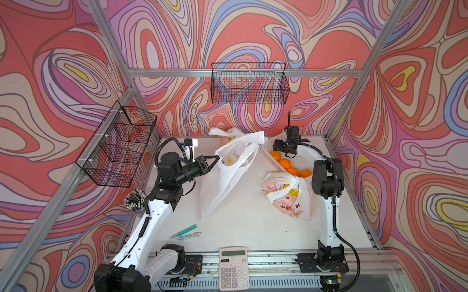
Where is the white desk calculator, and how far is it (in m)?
(234, 265), 0.730 m
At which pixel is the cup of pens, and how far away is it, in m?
(133, 198), 0.771 m
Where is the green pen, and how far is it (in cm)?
(172, 236), 81.2 cm
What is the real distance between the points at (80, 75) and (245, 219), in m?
0.891
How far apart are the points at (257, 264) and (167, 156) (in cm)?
59.1
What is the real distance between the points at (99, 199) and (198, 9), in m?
0.889
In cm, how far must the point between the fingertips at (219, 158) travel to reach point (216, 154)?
2.4
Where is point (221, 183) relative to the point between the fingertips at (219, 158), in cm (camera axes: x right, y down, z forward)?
1.1, 9.2, -3.6
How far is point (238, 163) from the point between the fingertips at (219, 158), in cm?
10.7
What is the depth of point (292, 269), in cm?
74.0
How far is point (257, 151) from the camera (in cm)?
60.6
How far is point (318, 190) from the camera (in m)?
0.641
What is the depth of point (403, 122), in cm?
70.5
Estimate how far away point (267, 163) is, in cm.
109.0
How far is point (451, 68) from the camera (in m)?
0.548
